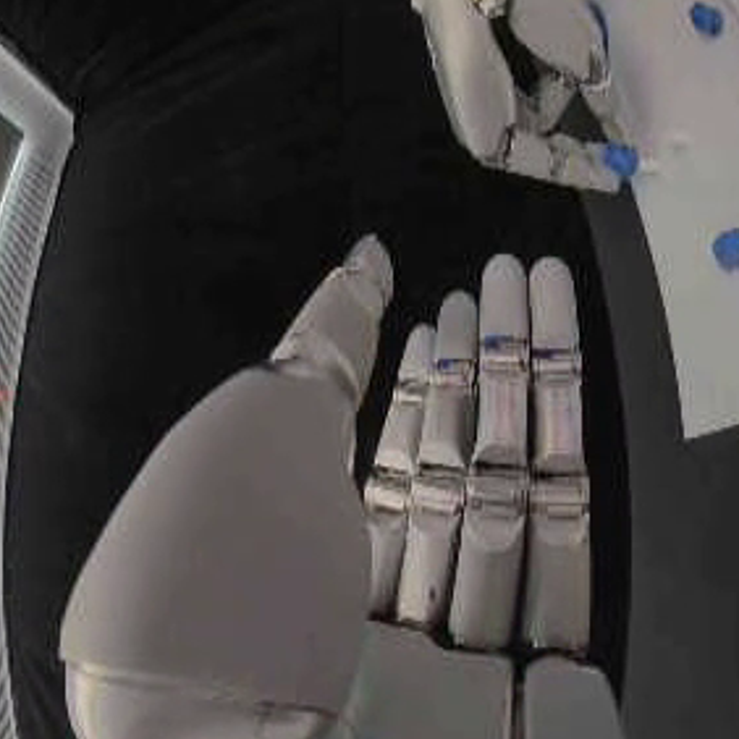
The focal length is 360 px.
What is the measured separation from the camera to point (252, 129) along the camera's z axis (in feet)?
2.915

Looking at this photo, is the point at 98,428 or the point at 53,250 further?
the point at 53,250

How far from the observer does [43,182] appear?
1.127 metres

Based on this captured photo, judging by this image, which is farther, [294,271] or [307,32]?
[307,32]

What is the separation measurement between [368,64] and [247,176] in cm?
42.2

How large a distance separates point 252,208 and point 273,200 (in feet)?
0.180

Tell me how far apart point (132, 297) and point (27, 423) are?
54.8 centimetres

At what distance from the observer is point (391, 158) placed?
76.6cm

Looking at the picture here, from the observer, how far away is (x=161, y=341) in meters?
0.763

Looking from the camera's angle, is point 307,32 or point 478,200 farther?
point 307,32

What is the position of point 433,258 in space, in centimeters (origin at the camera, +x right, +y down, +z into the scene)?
(12.3, -17.0, 67.3)

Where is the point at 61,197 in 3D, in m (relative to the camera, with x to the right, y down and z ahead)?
(-1.282, -0.633, 1.110)

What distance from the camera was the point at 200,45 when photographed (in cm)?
109.9

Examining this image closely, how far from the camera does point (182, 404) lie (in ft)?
2.297

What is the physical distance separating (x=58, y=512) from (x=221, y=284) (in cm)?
67.5

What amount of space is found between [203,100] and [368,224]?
0.758 m

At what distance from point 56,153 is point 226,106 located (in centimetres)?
111.2

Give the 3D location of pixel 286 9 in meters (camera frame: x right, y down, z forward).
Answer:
(-0.259, -1.060, 1.051)

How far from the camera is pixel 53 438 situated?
762mm

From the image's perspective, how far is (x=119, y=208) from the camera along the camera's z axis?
952 millimetres

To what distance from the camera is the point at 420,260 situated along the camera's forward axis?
2.222ft
